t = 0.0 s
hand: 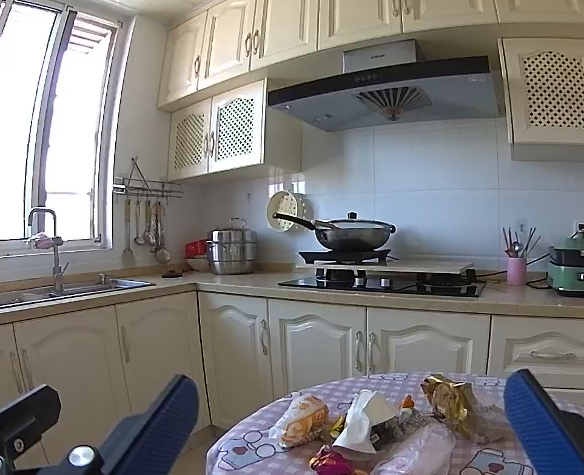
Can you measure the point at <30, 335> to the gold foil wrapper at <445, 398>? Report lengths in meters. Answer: 1.202
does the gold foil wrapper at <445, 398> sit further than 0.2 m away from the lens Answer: Yes
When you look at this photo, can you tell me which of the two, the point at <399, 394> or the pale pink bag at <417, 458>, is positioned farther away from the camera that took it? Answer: point at <399, 394>
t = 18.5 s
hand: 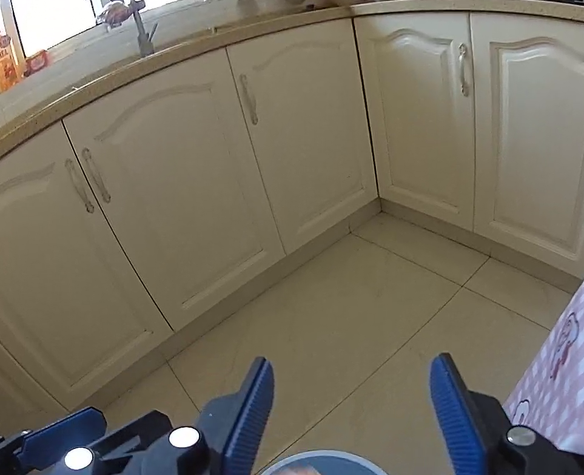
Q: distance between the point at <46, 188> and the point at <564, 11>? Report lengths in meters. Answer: 1.150
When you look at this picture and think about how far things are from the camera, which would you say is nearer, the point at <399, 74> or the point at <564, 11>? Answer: point at <564, 11>
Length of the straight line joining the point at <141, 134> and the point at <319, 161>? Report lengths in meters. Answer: 0.551
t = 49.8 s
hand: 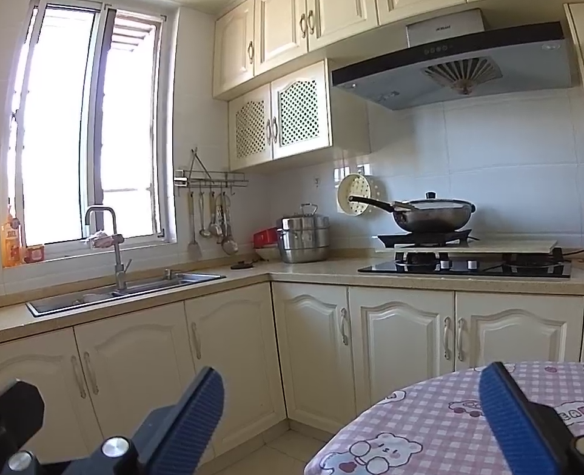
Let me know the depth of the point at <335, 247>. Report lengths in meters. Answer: 2.043
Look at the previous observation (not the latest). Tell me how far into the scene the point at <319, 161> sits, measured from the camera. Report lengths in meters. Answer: 1.139
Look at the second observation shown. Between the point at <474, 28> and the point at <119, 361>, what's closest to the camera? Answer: point at <474, 28>
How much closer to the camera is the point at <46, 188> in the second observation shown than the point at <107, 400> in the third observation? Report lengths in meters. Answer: 0.333
